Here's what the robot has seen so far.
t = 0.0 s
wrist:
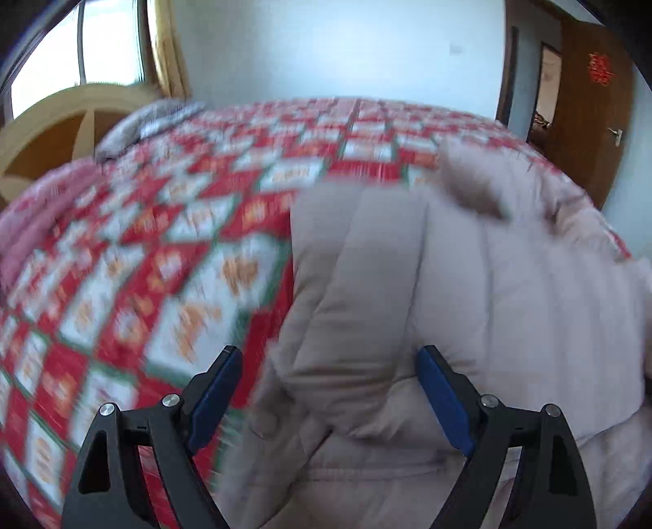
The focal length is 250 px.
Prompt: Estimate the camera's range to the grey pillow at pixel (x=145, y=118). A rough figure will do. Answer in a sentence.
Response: I'd say 77 centimeters.

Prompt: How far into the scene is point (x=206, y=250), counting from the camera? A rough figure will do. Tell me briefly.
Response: Around 21 centimeters.

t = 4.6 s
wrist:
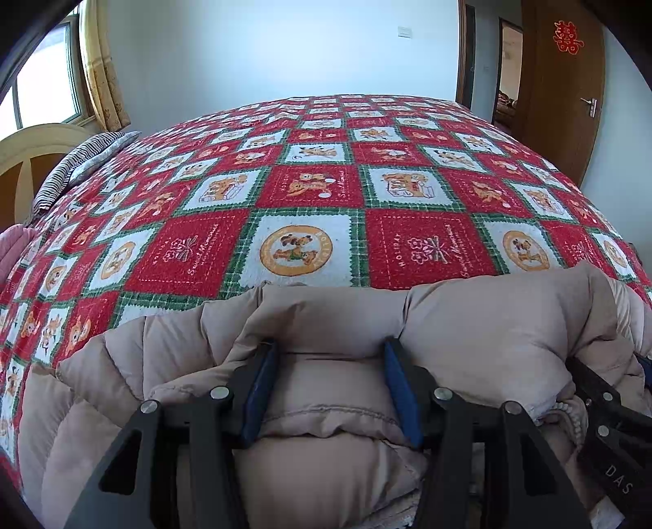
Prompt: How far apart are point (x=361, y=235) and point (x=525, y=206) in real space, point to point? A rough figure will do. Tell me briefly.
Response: Looks like 22 centimeters.

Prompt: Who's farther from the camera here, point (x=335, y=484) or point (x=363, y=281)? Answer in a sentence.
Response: My answer is point (x=363, y=281).

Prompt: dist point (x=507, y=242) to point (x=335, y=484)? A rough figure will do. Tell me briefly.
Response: 23 centimeters or so.

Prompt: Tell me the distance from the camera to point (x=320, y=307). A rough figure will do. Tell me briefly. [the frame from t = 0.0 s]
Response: About 12 centimeters.

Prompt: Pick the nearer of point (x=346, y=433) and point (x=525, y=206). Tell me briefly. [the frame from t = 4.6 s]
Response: Looks like point (x=346, y=433).

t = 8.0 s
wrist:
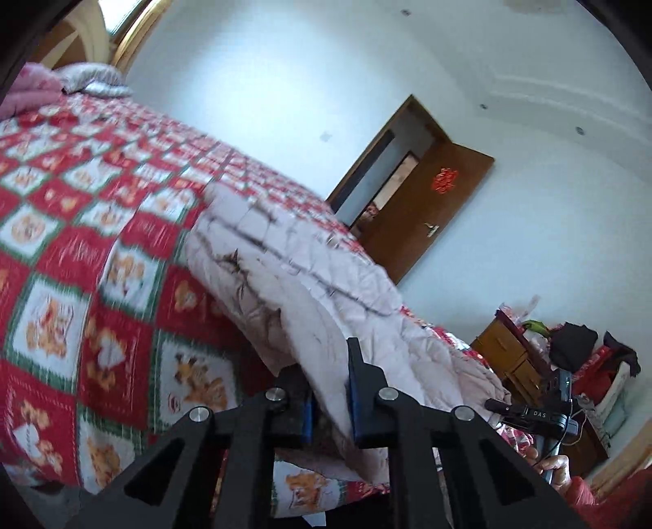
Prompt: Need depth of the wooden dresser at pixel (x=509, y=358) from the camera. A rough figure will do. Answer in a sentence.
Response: It's 98 centimeters away.

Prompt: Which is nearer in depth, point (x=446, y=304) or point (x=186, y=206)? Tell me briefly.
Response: Point (x=186, y=206), I think.

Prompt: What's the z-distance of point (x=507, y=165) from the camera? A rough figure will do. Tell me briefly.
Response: 176 centimeters.

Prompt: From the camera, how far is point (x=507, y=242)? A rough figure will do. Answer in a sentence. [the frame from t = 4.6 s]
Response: It's roughly 18 centimeters from the lens.

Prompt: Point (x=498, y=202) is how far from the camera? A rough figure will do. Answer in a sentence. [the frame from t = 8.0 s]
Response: The depth is 178 centimeters.

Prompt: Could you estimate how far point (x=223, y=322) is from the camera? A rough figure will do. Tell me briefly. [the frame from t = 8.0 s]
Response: 24 centimeters.

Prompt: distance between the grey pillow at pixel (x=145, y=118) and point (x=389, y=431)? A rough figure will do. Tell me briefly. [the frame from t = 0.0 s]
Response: About 139 centimeters, straight-line.

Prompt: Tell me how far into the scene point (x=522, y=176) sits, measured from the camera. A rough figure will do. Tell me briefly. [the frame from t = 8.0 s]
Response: Maybe 161 centimeters.

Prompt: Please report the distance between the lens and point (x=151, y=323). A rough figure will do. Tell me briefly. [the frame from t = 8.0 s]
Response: 17 centimeters from the camera.

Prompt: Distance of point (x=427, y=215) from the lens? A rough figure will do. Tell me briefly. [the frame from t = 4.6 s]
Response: 21 centimeters or so.

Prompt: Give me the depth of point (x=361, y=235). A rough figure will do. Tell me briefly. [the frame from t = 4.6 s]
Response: 20 centimeters.

